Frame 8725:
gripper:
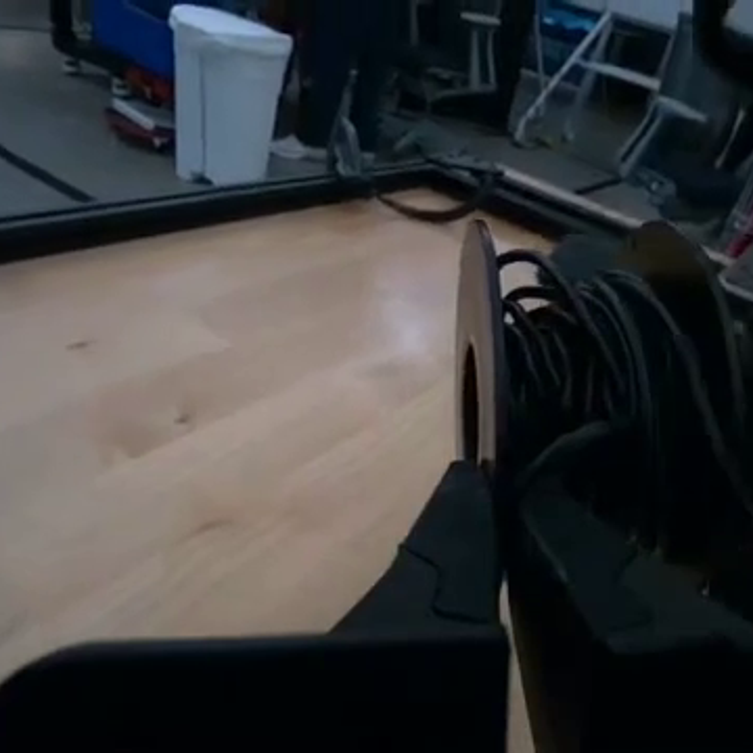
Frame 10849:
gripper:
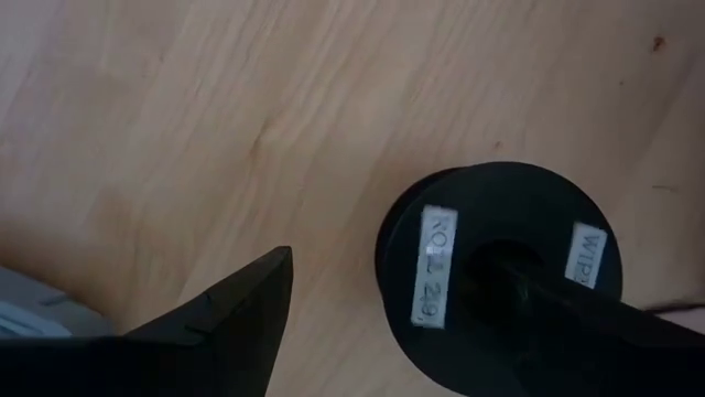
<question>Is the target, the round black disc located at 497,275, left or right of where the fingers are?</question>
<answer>right</answer>
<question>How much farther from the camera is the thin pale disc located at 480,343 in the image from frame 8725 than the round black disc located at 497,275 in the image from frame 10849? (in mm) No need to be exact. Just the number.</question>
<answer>21</answer>
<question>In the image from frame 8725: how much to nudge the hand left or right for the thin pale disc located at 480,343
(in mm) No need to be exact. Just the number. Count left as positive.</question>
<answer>+4</answer>
